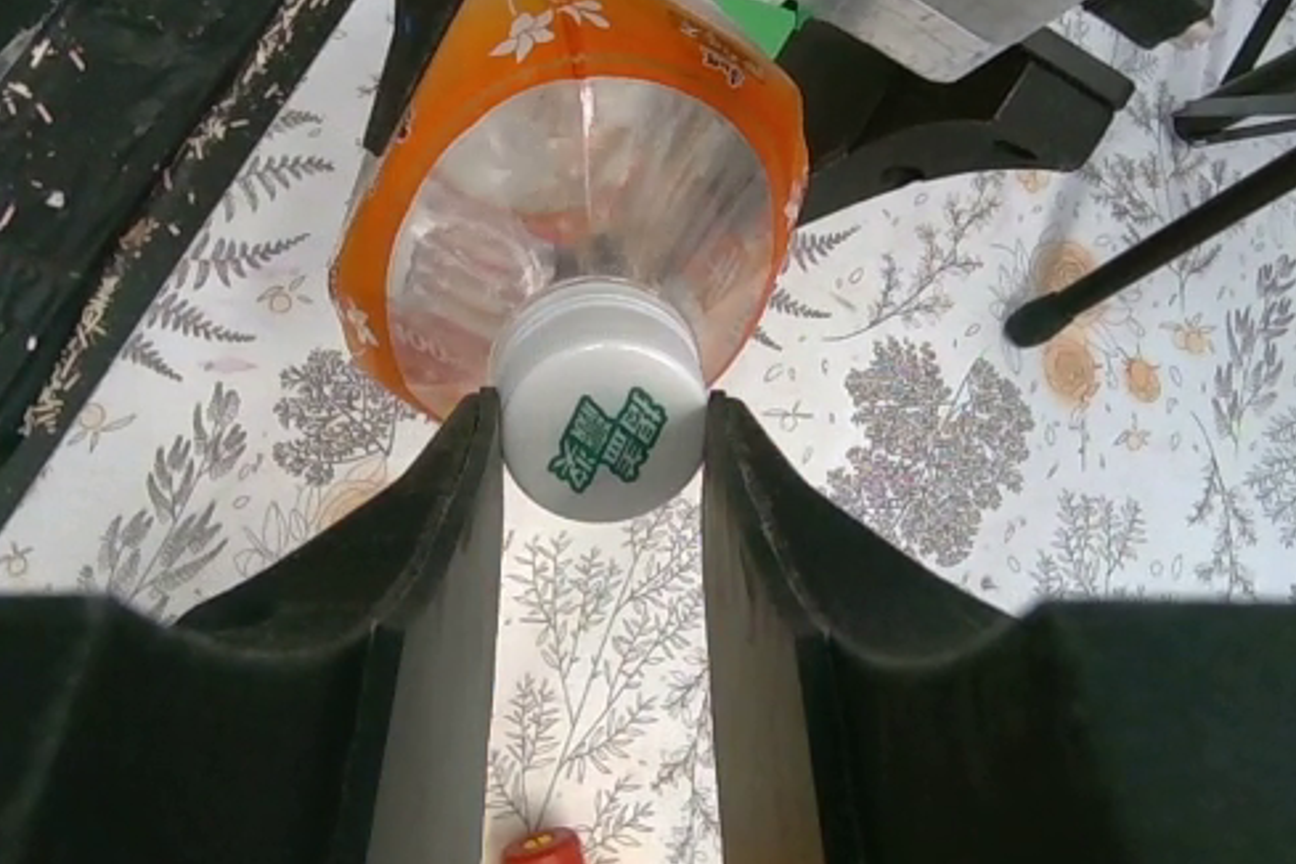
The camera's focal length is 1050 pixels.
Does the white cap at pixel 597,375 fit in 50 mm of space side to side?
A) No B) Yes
B)
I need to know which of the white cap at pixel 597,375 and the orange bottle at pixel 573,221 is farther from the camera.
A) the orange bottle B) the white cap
A)
